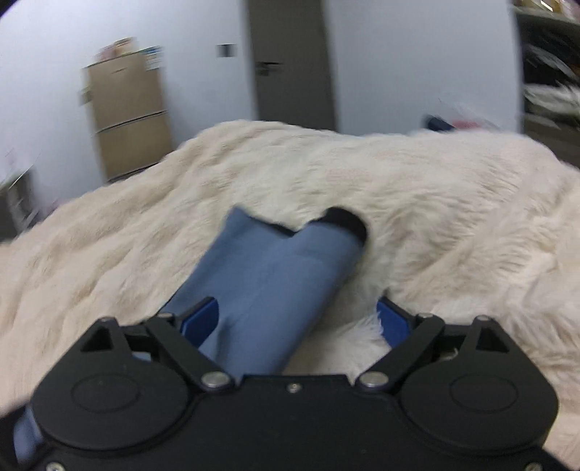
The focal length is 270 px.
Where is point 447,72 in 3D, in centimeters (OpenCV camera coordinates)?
(103.3, -110.3, 133.3)

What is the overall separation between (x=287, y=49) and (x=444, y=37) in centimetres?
113.3

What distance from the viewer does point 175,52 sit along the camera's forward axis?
1.26 meters

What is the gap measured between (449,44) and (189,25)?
66.26 inches

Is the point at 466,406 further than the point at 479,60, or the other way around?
the point at 479,60

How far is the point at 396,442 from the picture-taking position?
0.04m

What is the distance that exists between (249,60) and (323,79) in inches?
25.56

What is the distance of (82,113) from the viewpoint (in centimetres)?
108.7

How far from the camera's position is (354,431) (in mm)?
42

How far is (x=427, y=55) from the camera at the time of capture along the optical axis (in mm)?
1367

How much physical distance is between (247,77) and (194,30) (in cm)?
51.4

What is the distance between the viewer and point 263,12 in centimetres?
141.6

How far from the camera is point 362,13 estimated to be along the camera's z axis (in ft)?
4.93

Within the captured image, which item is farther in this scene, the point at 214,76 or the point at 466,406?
the point at 214,76

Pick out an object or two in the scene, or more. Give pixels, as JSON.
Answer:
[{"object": "blue-grey cloth", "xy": [268, 283]}]

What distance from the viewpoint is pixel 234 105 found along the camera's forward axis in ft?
5.34

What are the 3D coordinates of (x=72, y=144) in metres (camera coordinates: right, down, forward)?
(-1.271, -0.548, 1.114)

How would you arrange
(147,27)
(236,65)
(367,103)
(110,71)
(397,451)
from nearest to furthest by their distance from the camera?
1. (397,451)
2. (110,71)
3. (147,27)
4. (236,65)
5. (367,103)
